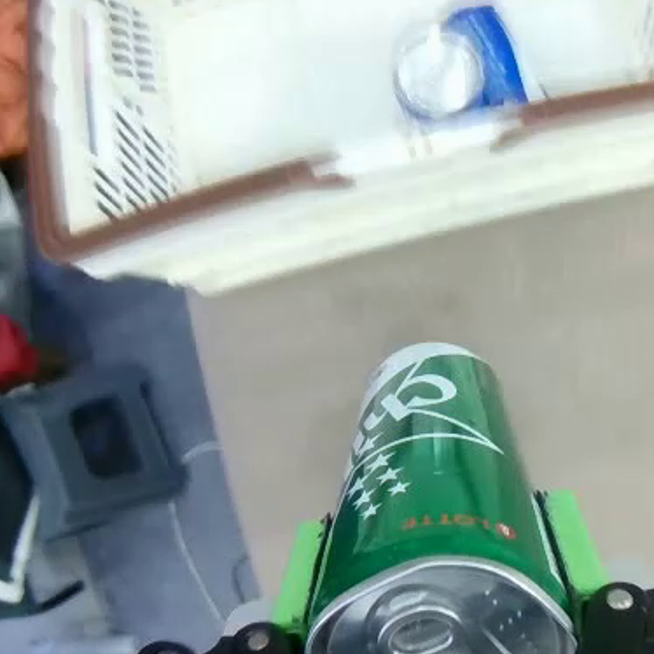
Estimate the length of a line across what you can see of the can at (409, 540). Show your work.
True size: about 4.6 cm
Edge pixels: (326, 543), (546, 536)
Apparent size = sqrt((546 - 326)^2 + (543 - 536)^2) = 220 px
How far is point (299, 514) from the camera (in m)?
0.489
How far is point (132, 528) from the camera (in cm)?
149.5
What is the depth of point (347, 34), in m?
0.463
